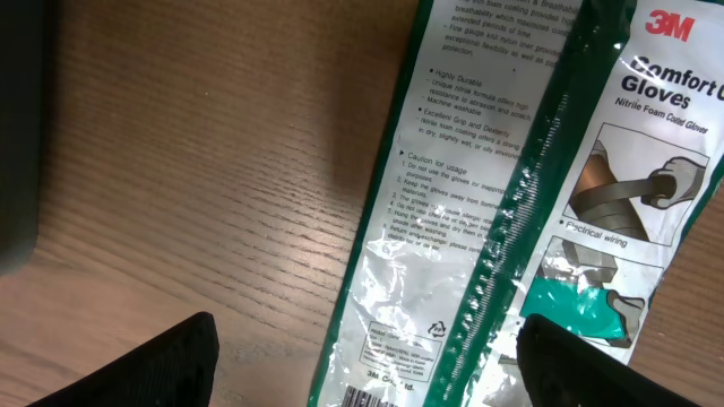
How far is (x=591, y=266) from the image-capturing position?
0.155 m

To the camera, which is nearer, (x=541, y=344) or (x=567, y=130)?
(x=541, y=344)

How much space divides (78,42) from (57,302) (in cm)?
13.4

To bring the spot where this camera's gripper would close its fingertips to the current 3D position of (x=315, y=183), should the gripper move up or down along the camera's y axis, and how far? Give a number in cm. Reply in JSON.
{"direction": "up", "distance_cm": 4.3}

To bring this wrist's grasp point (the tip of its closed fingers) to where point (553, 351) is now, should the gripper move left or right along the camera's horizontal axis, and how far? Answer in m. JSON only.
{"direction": "right", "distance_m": 0.041}

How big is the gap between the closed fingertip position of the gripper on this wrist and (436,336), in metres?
0.086

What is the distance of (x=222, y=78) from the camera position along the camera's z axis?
0.160 meters

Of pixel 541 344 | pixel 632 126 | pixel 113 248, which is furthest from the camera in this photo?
pixel 113 248

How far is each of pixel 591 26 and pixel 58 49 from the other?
0.225 meters

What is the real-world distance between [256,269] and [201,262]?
0.028 metres

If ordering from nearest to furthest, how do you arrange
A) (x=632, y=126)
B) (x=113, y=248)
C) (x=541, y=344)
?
(x=541, y=344) < (x=632, y=126) < (x=113, y=248)

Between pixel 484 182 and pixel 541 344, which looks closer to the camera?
pixel 541 344

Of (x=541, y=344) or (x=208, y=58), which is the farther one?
(x=208, y=58)

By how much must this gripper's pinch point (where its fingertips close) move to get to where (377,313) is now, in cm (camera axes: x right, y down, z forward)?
(0.7, 1.8, 7.9)

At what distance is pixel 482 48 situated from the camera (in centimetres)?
14.9

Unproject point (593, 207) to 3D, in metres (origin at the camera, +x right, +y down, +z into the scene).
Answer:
(0.094, 0.001, 0.150)

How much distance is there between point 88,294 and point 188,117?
0.368ft

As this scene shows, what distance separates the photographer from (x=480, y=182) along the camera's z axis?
153mm

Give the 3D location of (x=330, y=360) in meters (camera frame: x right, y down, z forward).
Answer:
(-0.017, 0.079, 0.185)

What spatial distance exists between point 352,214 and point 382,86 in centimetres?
5.8

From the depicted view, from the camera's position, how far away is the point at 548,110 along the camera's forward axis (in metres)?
0.147

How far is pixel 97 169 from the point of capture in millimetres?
174

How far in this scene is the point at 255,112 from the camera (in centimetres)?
16.3

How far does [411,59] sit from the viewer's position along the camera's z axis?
151 mm

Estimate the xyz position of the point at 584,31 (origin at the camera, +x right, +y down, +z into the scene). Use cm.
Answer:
(8.4, -6.6, 13.9)

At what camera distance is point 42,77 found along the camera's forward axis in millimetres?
165

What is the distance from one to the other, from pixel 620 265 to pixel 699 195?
42 mm
